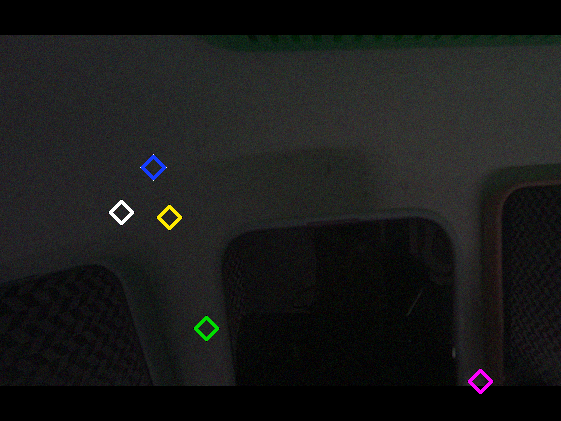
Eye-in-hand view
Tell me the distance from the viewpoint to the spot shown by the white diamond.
12.2 cm
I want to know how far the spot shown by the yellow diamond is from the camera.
12.1 cm
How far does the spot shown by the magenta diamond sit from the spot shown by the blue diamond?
17.4 cm
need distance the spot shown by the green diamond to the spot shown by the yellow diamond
4.7 cm
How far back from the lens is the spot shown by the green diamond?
12.0 cm
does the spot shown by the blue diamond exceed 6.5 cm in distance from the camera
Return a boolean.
True
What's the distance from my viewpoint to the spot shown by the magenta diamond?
11.2 cm
